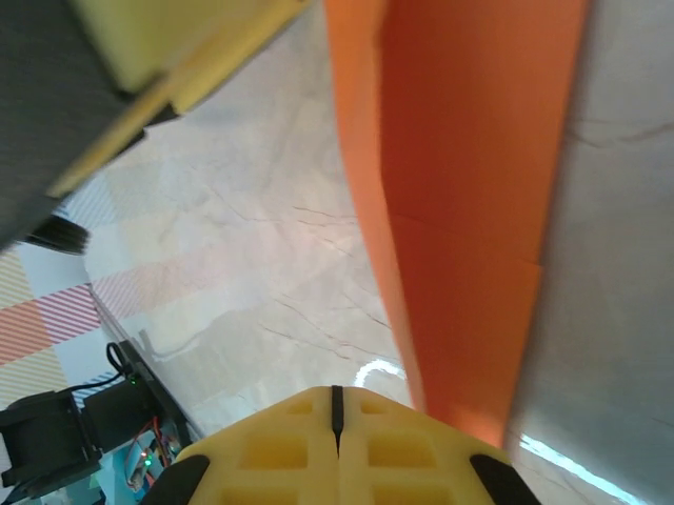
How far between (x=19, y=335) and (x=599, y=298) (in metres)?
0.786

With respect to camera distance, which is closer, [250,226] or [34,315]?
[250,226]

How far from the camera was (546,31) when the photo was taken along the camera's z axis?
0.212ft

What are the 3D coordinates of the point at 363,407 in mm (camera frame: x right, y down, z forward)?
(6, 30, 80)

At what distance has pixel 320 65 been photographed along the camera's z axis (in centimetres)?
10.6

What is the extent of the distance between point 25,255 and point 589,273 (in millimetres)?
749

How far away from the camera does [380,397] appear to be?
8.2 centimetres

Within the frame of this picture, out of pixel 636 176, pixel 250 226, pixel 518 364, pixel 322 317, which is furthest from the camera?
pixel 250 226

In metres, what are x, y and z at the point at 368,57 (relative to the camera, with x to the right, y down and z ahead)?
(0.008, -0.045, 0.093)

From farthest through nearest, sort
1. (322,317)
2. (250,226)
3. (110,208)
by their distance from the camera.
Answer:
(110,208) → (250,226) → (322,317)

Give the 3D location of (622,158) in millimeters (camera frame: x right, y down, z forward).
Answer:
(44, -15, 62)

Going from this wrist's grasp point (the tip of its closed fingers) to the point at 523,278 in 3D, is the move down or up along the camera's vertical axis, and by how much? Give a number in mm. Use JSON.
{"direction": "up", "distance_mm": 30}

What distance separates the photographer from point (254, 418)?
0.075 m

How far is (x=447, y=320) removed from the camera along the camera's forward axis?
98 millimetres

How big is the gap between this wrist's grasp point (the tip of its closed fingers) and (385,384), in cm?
3.7

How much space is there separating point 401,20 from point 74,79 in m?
0.066

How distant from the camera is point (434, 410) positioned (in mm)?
109

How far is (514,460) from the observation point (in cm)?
9.7

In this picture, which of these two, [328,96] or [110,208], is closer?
[328,96]

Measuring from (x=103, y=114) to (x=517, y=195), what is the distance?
67mm

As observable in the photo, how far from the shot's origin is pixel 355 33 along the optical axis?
9.4cm

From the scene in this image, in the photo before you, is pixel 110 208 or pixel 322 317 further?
pixel 110 208

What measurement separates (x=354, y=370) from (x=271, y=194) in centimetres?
6.7

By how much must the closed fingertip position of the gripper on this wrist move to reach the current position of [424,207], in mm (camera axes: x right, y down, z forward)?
(20, -46, 1)

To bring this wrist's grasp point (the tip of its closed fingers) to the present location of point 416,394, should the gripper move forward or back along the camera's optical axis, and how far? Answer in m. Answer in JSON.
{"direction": "forward", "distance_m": 0.022}

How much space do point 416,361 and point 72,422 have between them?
419 mm

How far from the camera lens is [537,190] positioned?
0.074 metres
